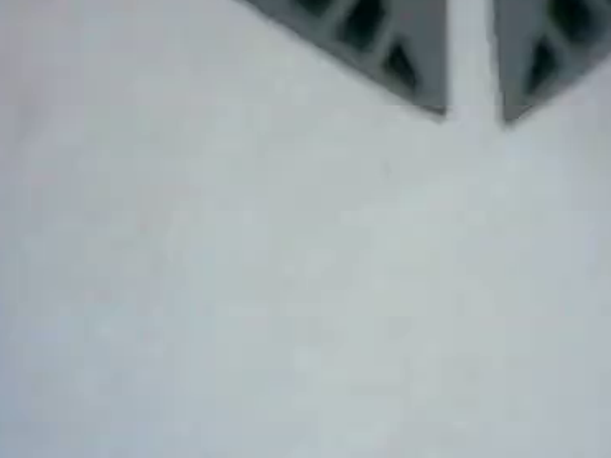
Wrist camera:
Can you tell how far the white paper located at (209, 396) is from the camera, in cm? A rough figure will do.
The depth is 16cm.
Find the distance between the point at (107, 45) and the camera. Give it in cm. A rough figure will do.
Around 20cm.
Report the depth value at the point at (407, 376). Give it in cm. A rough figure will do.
Roughly 16cm from the viewpoint.
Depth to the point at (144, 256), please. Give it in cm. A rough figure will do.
17cm, roughly.
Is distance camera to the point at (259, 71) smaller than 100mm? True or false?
false
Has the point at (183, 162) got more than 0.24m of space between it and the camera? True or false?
false
